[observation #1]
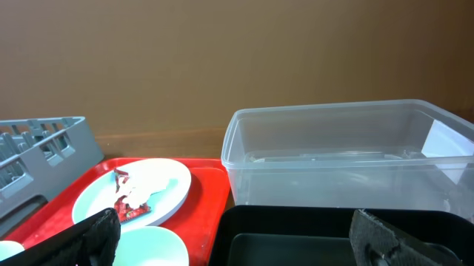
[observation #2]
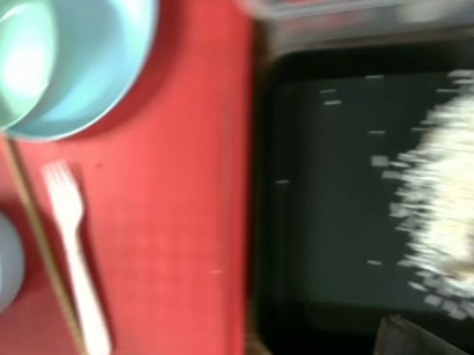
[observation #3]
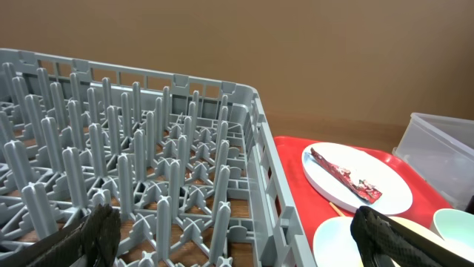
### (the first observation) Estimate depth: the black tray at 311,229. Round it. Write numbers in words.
twelve inches

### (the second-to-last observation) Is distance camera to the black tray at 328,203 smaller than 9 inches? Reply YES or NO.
NO

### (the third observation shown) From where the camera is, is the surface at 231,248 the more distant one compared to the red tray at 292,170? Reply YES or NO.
NO

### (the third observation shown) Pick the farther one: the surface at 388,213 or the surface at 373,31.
the surface at 373,31

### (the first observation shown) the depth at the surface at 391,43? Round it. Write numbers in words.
twenty inches

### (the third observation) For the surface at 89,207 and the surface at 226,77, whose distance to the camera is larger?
the surface at 226,77

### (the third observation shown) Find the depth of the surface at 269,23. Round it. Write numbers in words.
twenty-two inches

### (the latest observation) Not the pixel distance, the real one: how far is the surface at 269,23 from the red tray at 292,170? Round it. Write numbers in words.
fourteen inches

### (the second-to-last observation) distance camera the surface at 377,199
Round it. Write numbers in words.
twelve inches

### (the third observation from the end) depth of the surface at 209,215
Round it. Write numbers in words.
fourteen inches

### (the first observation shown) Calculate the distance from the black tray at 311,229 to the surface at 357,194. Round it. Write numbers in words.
three inches

